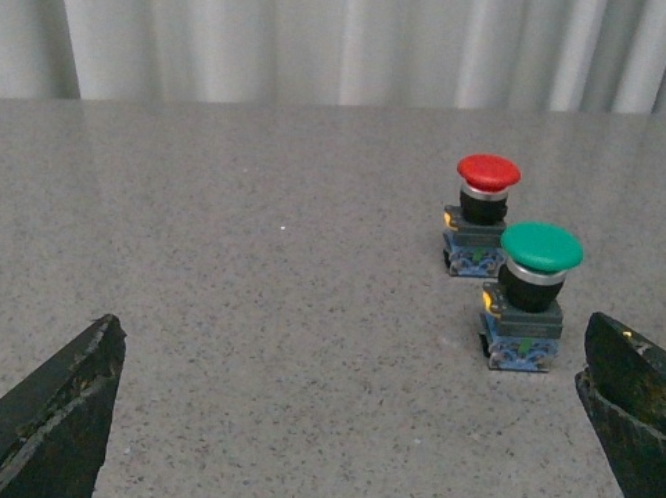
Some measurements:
narrower than 2 centimetres, the red button cap?

no

nearer the camera? the green button or the red button cap

the green button

In the actual world, the green button at (540, 246) is how far from the red button cap at (488, 172)?

~8.2 centimetres

